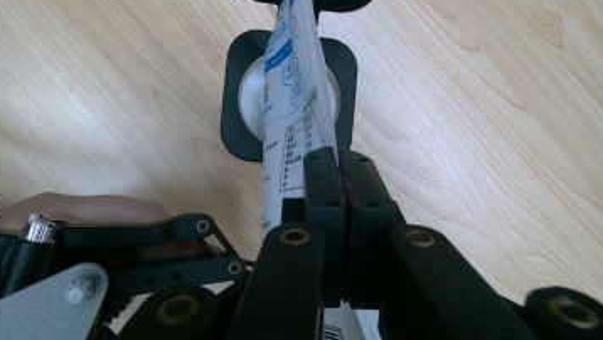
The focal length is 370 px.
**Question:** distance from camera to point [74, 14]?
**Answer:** 268 millimeters.

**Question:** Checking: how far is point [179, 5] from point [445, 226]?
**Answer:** 272 millimeters.

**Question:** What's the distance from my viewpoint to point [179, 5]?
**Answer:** 276 millimeters.

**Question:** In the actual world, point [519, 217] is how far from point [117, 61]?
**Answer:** 346 millimeters.

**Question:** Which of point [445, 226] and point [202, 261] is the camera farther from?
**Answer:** Point [445, 226].

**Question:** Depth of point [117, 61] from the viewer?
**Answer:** 271 millimeters.

